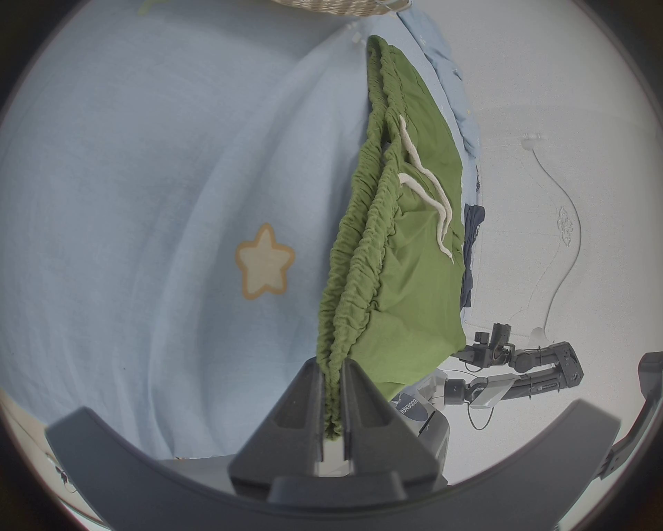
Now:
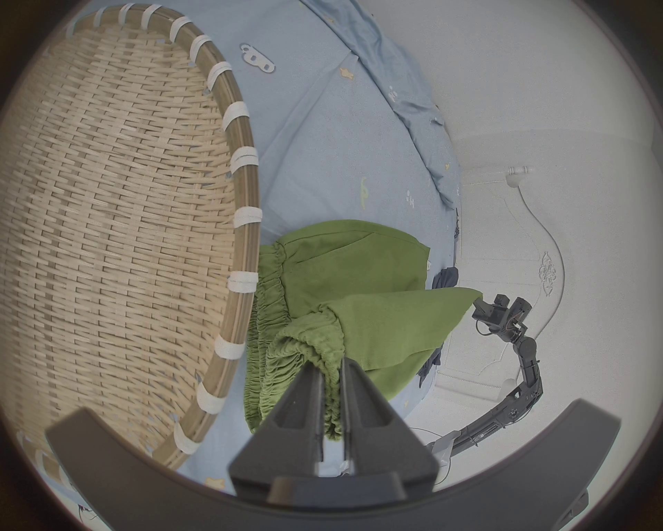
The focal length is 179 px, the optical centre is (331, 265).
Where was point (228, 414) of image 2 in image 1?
[342, 116]
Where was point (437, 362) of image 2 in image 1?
[468, 304]
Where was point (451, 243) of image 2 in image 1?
[474, 192]
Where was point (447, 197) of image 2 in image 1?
[470, 142]
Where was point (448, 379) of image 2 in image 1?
[476, 328]
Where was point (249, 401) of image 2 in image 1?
[368, 108]
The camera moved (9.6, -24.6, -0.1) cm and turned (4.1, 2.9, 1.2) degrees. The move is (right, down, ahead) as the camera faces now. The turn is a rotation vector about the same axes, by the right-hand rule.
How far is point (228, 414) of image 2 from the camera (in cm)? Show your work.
Same point in image 1: (342, 116)
Lens distortion: too large to triangulate
Estimated depth ≈ 12.3 cm
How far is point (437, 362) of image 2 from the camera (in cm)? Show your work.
Same point in image 1: (468, 304)
Lens distortion: too large to triangulate
Estimated depth ≈ 69.9 cm
